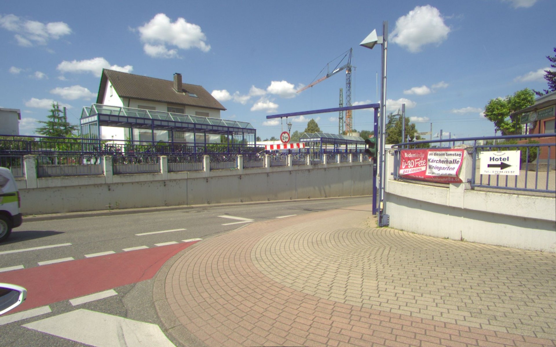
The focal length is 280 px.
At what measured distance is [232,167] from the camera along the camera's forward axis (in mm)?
17903

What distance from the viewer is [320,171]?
25.5m

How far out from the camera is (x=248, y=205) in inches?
709

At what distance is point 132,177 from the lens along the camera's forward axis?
517 inches

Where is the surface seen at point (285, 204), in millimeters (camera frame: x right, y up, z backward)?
(524, -1703, -19232)

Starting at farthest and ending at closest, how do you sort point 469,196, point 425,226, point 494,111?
point 494,111, point 425,226, point 469,196

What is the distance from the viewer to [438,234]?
20.0 feet

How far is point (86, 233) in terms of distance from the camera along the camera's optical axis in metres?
7.95

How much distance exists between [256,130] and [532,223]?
1952cm

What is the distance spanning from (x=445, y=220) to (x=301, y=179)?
687 inches

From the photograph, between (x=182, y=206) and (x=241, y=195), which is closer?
(x=182, y=206)

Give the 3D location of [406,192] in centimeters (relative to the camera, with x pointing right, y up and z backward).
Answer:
(313, -33, -697)

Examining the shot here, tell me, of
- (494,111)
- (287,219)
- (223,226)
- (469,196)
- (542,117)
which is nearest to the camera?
(469,196)

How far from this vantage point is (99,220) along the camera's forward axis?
10.6 m

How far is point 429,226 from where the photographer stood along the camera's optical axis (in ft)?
20.8

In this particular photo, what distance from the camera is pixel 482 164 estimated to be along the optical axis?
5237mm

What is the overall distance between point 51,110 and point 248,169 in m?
43.6

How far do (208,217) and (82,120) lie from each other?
1040 cm

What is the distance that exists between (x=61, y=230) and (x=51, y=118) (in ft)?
157

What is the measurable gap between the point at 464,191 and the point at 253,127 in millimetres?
18700

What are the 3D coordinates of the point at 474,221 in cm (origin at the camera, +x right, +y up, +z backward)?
(372, -78, -538)

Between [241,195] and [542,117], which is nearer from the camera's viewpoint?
[542,117]

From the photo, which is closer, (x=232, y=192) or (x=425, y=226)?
(x=425, y=226)
